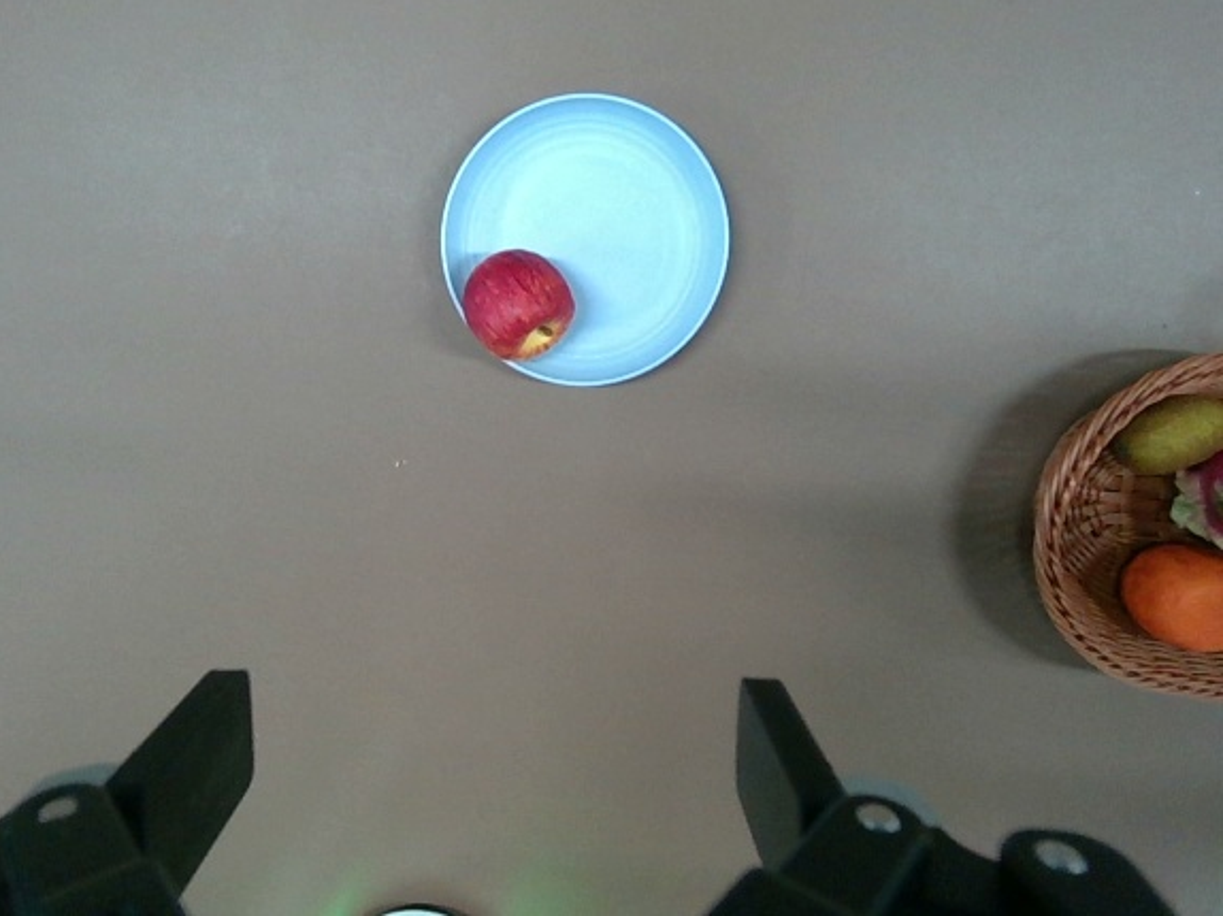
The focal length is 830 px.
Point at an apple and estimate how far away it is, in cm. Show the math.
Location: (518, 307)
Edges: (478, 265), (555, 342)
Size in pixels = √((555 − 478)² + (342 − 265)²) = 109 px
Real size ≈ 7.2 cm
Depth = focal length × real size ÷ size in pixels = 830 × 7.2 ÷ 109 = 54.8 cm
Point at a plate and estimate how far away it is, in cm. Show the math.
Location: (616, 214)
Edges: (490, 132), (686, 342)
Size in pixels = √((686 − 490)² + (342 − 132)²) = 287 px
Real size ≈ 20.0 cm
Depth = focal length × real size ÷ size in pixels = 830 × 20.0 ÷ 287 = 57.8 cm
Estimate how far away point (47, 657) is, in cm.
67.3
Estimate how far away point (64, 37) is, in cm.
58.4
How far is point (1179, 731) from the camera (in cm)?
65.0
